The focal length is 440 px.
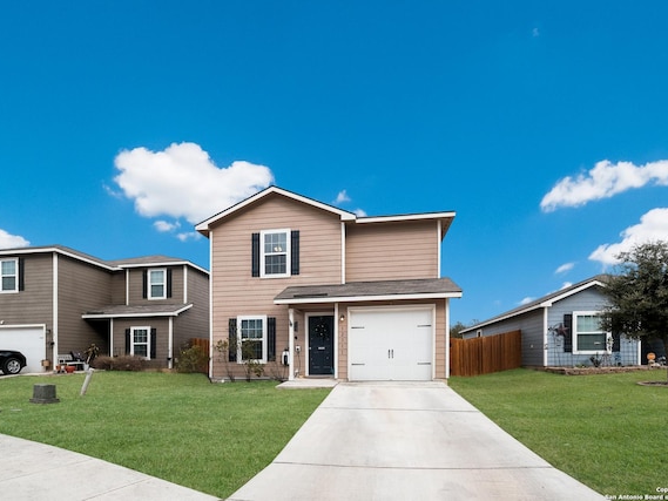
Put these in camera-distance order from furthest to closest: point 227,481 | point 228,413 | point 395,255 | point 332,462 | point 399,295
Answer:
point 395,255, point 399,295, point 228,413, point 332,462, point 227,481

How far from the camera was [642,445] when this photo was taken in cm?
604

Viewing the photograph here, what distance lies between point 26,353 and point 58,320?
205 centimetres

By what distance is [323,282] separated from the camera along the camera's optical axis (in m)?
15.4

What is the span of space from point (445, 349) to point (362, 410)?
18.0ft

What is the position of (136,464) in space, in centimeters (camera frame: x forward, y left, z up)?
(518, 234, -254)

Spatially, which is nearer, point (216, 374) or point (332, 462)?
point (332, 462)

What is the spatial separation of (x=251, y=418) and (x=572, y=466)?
17.0 feet

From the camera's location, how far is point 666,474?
16.0ft

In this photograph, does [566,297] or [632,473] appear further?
[566,297]

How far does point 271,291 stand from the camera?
15.6 m

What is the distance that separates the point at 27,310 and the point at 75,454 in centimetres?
1706

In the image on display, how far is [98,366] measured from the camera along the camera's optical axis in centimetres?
1912

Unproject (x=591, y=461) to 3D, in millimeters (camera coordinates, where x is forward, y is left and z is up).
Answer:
(5374, -3136, -2577)

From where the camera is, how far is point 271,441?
6.33 meters

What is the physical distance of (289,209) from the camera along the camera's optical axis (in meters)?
15.9

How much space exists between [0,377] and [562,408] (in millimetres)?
18902

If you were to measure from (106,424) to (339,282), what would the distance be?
900 cm

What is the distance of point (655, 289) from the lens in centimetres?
1290

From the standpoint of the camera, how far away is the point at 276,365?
1530 centimetres

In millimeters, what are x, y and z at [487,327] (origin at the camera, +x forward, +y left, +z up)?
(28863, -10096, -5084)

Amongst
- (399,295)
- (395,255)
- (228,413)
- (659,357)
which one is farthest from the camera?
(659,357)

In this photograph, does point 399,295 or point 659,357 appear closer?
point 399,295
